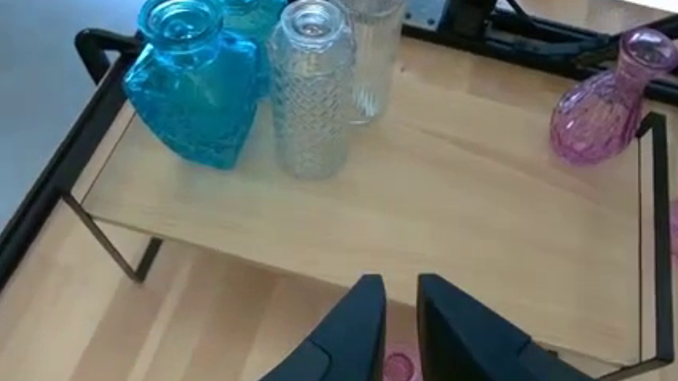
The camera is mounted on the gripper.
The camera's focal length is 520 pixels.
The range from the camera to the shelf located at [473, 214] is 15.5 inches.
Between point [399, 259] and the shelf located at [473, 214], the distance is 2.8 inches.
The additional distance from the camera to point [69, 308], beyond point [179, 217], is 4.1 inches.
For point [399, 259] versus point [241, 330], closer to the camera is point [399, 259].
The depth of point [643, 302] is 14.1 inches.
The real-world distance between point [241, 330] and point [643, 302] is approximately 13.2 inches.
